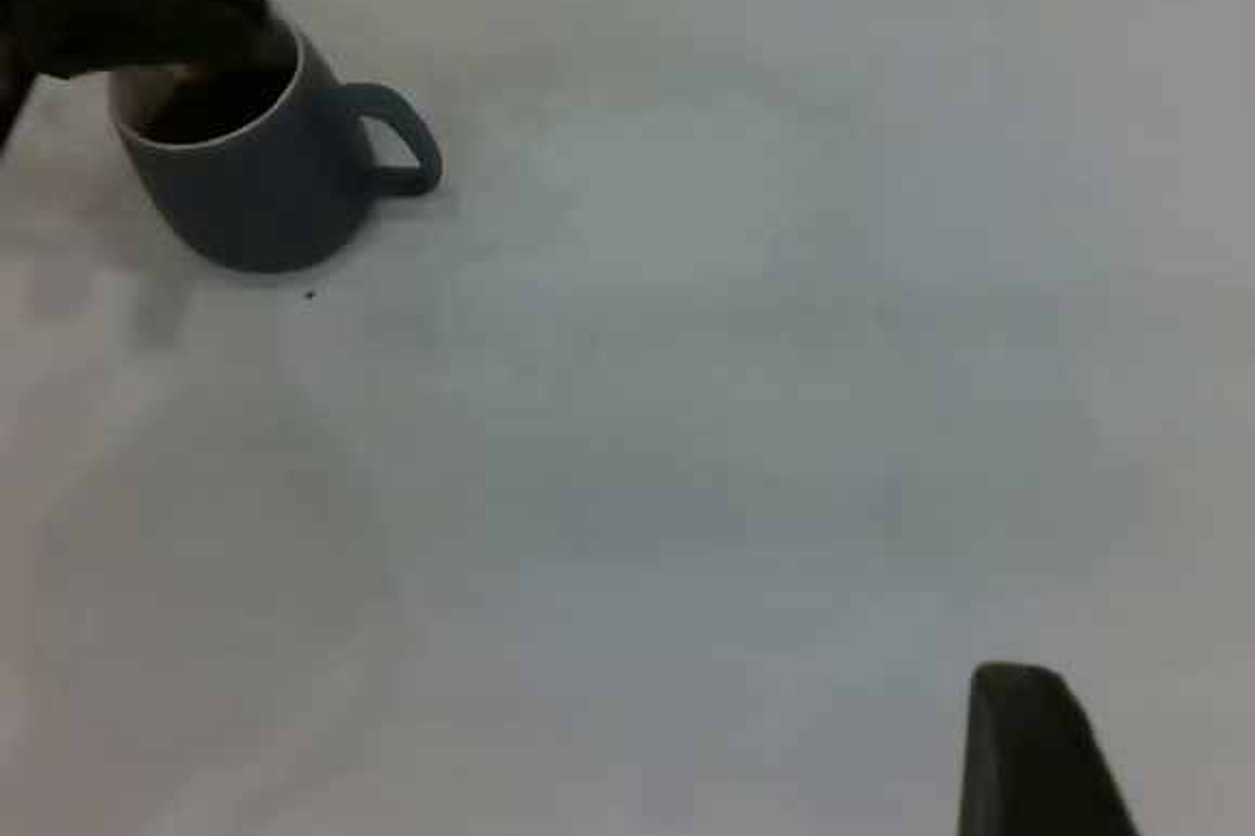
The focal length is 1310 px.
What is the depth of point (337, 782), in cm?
48.1
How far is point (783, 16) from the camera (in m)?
0.659
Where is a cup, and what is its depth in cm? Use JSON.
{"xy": [267, 198], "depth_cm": 56.1}
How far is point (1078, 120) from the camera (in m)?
0.614
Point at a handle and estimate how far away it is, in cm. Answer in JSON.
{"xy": [363, 100], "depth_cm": 57.5}
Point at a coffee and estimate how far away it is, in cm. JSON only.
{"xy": [209, 107], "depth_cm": 56.9}
